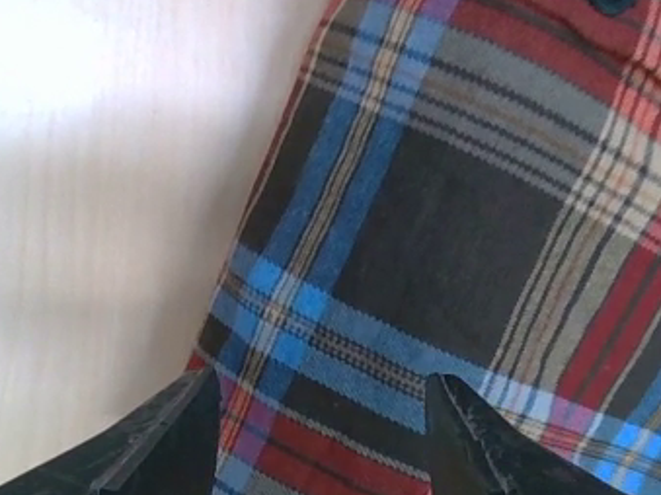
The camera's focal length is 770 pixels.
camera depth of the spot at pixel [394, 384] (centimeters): 18.1
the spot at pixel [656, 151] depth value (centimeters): 18.6
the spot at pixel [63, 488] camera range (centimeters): 8.8
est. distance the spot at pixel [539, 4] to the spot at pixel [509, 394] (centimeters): 9.2
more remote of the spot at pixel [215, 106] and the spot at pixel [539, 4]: spot at pixel [215, 106]
